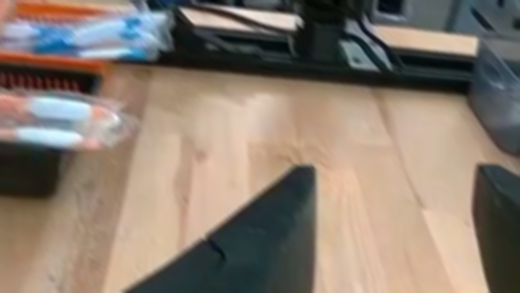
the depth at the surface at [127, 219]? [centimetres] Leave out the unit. 43.5
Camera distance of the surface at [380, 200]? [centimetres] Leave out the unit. 48.4
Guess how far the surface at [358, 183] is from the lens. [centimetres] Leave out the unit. 50.0
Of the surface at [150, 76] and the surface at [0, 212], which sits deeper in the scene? surface at [150, 76]
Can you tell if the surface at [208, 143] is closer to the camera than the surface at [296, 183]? no
